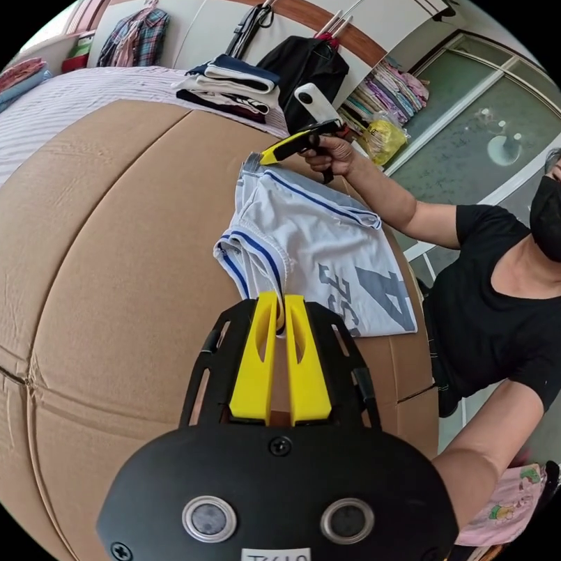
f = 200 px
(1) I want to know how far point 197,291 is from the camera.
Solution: 259 mm
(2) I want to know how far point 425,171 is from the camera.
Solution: 1767 mm
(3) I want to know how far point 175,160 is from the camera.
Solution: 360 mm
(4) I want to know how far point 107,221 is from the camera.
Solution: 229 mm
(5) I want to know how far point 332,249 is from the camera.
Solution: 424 mm
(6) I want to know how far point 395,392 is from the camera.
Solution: 362 mm
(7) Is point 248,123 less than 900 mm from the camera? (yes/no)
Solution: yes
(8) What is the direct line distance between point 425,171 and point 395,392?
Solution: 2561 mm
